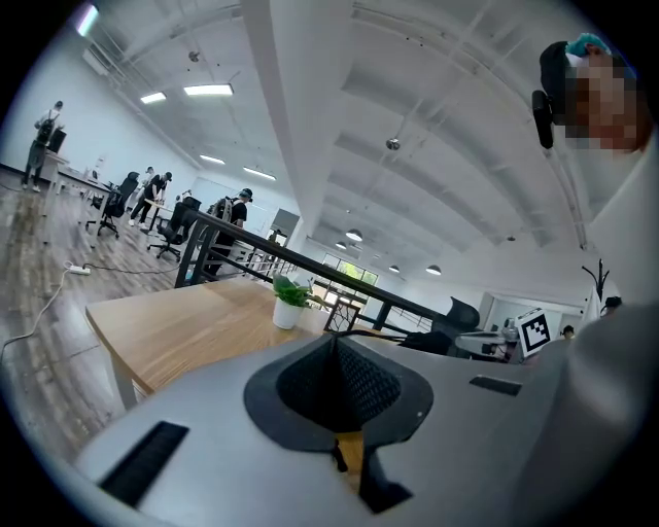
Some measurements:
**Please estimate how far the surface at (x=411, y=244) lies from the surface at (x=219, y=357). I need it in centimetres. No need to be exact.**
597

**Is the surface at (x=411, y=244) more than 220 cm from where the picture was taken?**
Yep

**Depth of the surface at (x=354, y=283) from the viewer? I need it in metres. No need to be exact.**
1.03

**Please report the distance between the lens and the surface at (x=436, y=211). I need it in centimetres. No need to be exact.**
357

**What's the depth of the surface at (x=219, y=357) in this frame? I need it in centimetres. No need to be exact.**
25

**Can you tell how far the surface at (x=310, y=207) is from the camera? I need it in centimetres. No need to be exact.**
443

